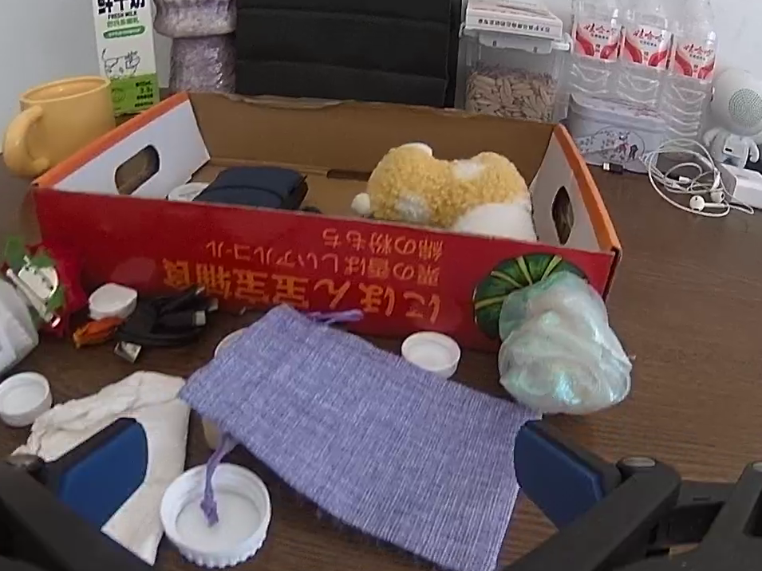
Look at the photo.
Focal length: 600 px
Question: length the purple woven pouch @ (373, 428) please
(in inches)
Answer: It's about 5.5 in long.

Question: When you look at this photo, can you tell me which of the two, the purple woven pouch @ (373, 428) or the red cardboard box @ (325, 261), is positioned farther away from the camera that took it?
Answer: Probably the red cardboard box.

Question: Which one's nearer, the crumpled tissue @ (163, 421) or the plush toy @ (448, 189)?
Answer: The crumpled tissue, by the look of it.

